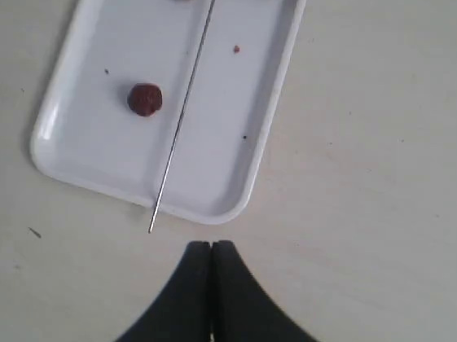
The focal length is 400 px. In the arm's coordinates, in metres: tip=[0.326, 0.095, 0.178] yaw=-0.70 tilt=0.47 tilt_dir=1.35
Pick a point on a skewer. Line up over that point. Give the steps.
Skewer: at (207, 22)
Going straight down, the gripper lands at: (261, 219)
Error right in the image ~ -0.047 m
Error up in the image ~ 0.160 m
Image right, in the arm's axes = (cos(yaw), sin(yaw)) = (cos(-0.70), sin(-0.70)) = (0.765, -0.644)
Image up, in the arm's axes = (-sin(yaw), cos(yaw)) = (0.644, 0.765)
Move = error right * image right + error up * image up = -0.047 * (0.765, -0.644) + 0.160 * (0.644, 0.765) = (0.067, 0.153) m
Target = tip + move = (0.326, 0.095) + (0.067, 0.153) = (0.393, 0.248) m
Distance to move = sqrt(0.067**2 + 0.153**2) = 0.167 m
Lined up before moving (within 0.02 m)? 0.167 >= 0.02, so no
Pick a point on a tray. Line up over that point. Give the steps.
Tray: at (133, 34)
Going straight down, the gripper lands at: (261, 219)
Error right in the image ~ -0.112 m
Error up in the image ~ 0.154 m
Image right, in the arm's axes = (cos(yaw), sin(yaw)) = (cos(-0.70), sin(-0.70)) = (0.765, -0.644)
Image up, in the arm's axes = (-sin(yaw), cos(yaw)) = (0.644, 0.765)
Move = error right * image right + error up * image up = -0.112 * (0.765, -0.644) + 0.154 * (0.644, 0.765) = (0.013, 0.190) m
Target = tip + move = (0.326, 0.095) + (0.013, 0.190) = (0.339, 0.285) m
Distance to move = sqrt(0.013**2 + 0.190**2) = 0.190 m
Lined up before moving (within 0.02 m)? 0.190 >= 0.02, so no
